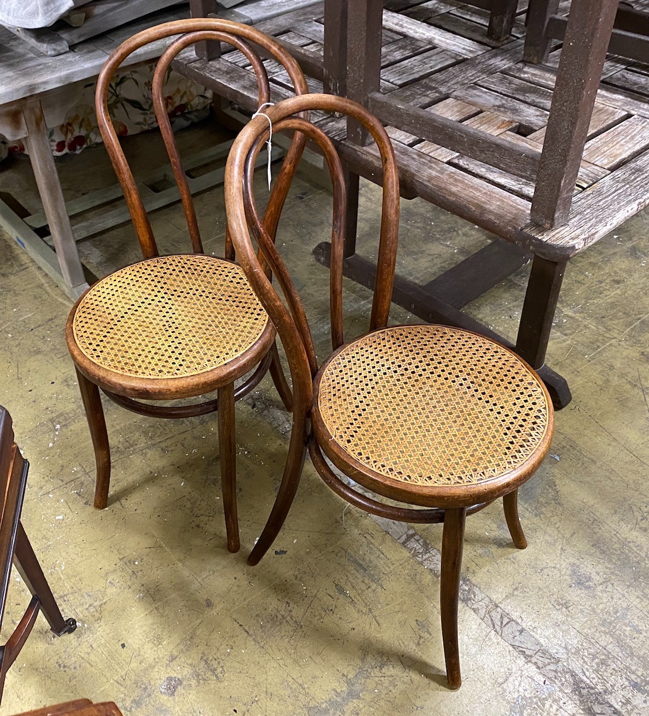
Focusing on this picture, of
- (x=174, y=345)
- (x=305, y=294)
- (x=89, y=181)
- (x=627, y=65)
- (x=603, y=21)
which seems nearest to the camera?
(x=603, y=21)

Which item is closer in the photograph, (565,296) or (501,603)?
(501,603)

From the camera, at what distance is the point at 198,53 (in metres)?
1.99

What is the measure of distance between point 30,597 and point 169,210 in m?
1.57

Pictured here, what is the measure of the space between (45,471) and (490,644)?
1.12 m

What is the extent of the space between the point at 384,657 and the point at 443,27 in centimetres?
174

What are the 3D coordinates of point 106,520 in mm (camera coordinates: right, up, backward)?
(-512, -380, -1662)

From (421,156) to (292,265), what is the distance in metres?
0.86

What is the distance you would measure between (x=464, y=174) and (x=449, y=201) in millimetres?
96

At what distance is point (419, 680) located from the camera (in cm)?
138

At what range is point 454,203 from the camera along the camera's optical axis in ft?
4.98

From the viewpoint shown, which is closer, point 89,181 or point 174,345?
point 174,345

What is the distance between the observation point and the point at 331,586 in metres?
1.54

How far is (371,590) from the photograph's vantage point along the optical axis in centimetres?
153

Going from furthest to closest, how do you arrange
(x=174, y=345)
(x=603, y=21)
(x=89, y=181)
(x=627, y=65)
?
(x=89, y=181) > (x=627, y=65) > (x=174, y=345) > (x=603, y=21)

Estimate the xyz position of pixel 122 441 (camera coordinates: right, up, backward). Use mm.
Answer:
(-527, -217, -1854)

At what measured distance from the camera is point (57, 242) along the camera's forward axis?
218 centimetres

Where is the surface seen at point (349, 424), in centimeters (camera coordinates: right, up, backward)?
(4, -12, -125)

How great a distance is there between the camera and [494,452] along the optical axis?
1.20 meters

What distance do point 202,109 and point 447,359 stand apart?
2.28 meters

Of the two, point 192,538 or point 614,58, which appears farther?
point 614,58

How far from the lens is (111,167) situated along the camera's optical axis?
2.92m

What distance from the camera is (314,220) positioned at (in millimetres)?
2619
